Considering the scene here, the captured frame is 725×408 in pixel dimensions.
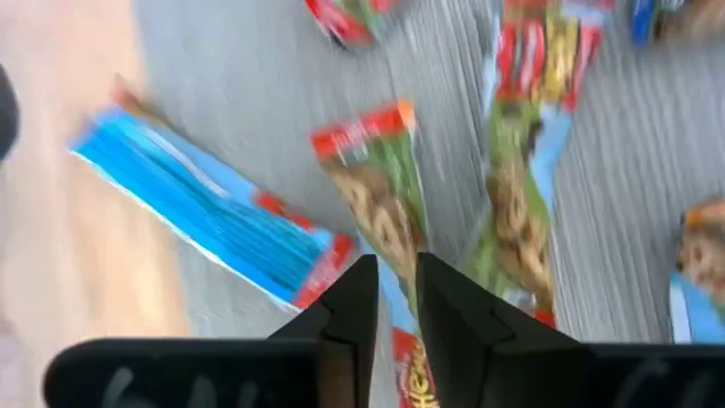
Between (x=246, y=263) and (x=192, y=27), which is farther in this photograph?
(x=192, y=27)

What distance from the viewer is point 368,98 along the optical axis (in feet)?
0.54

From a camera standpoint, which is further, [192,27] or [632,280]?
[192,27]

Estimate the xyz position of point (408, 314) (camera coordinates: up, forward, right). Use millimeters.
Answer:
(-43, 147, 17)

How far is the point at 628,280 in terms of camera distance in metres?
0.15

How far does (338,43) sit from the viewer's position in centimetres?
16.5

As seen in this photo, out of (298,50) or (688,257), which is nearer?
(688,257)

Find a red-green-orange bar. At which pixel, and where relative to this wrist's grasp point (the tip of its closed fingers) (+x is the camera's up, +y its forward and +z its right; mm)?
(380, 194), offset (24, 35, -4)

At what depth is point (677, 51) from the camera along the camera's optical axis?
0.486 ft

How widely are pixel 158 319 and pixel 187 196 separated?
2.71 inches

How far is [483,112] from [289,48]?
9.3 cm

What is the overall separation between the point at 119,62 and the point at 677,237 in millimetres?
265

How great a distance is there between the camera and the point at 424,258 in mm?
100

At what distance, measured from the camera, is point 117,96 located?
18.0 centimetres

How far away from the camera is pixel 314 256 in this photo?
14.8cm

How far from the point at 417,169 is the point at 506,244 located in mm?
49

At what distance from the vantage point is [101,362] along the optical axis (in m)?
0.03

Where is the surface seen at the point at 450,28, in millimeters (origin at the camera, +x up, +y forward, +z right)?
(79, 160, 37)
